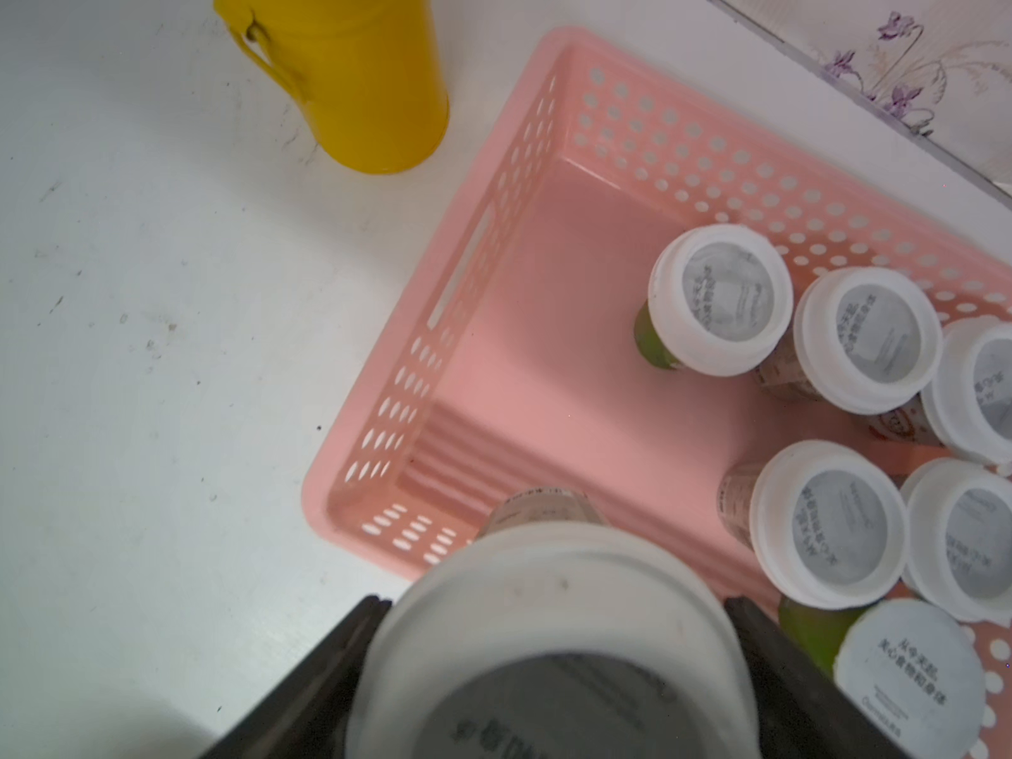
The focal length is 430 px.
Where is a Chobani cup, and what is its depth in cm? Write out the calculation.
Position in the image: (715, 314)
Opposite edges: (695, 371), (744, 226)
Span in the image = √((744 - 695)² + (371 - 226)²) = 153 px
Actual span ≈ 7.3 cm
Depth = focal length · actual span / span in the image = 430 · 7.3 / 153 = 20.5 cm
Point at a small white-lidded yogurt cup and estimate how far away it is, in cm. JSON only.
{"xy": [976, 539], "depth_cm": 21.2}
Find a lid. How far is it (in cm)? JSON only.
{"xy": [909, 668], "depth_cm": 20.2}
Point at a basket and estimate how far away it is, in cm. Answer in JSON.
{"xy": [508, 393], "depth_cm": 26.8}
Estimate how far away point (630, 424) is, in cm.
27.4
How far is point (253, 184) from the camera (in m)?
0.270
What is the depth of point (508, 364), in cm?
27.1
